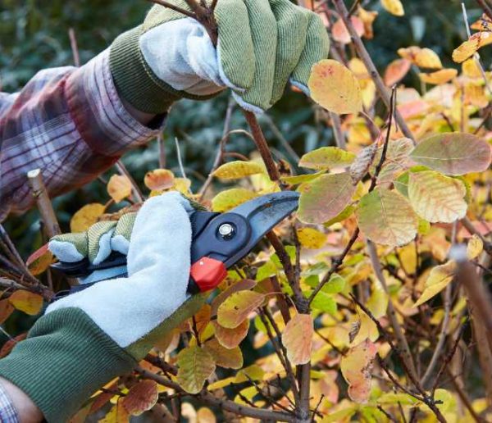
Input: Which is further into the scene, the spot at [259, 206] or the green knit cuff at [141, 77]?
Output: the green knit cuff at [141, 77]
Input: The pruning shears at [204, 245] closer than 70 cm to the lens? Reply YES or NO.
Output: NO
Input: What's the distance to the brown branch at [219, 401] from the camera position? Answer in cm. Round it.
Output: 110 cm
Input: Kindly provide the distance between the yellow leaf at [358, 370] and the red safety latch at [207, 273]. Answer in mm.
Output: 173 mm
